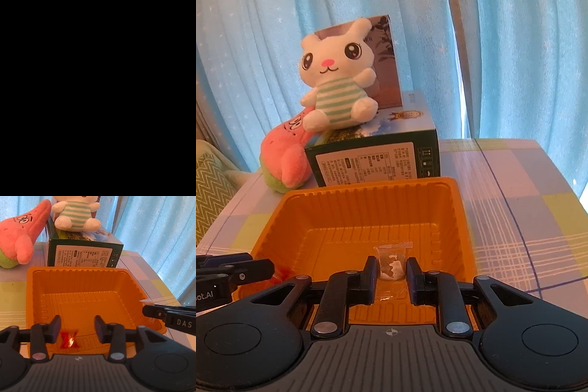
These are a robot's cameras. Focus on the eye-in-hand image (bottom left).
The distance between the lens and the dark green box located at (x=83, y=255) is 32.8 centimetres.
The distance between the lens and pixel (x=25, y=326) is 23.9 centimetres.
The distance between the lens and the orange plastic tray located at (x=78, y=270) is 31.1 centimetres.
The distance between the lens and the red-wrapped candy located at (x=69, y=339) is 25.3 centimetres.
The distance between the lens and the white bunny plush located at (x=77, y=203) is 25.5 centimetres.
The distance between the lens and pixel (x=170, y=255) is 78.8 centimetres.
